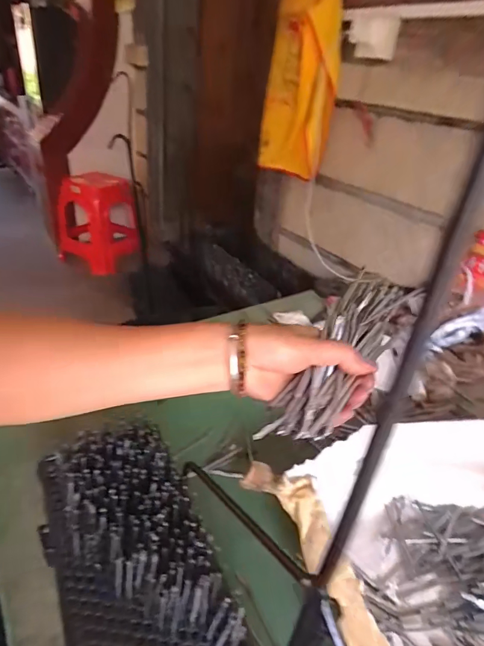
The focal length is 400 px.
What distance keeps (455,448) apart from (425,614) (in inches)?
9.39

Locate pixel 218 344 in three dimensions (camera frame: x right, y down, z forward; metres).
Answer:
(-0.019, 0.017, 0.321)

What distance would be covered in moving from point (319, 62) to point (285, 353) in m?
1.102

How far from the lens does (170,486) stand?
0.413 metres

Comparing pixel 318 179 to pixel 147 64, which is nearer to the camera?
pixel 318 179

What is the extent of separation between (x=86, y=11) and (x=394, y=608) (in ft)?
9.302

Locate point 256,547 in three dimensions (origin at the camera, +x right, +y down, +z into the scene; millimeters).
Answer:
(20, 307, 548)

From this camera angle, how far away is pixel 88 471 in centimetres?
41.9

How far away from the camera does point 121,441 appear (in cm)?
45.7

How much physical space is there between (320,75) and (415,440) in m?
1.031

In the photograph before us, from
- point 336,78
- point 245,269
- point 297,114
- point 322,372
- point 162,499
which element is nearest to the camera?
point 322,372

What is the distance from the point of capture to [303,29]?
3.550 feet

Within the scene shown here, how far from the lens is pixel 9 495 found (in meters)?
0.572

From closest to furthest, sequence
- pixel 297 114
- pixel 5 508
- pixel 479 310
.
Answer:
pixel 5 508 < pixel 479 310 < pixel 297 114

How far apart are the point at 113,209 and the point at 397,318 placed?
205.1 centimetres

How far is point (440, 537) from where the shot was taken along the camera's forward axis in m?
0.518

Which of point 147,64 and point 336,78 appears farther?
point 147,64

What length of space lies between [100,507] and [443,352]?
79.9 centimetres

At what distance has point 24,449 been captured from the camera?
64.5 centimetres

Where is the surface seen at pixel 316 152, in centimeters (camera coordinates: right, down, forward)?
(24.5, -55.7, 130.8)

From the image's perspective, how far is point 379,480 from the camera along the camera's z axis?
22.46 inches

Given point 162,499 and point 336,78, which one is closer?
point 162,499

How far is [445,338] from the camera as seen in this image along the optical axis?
927 mm
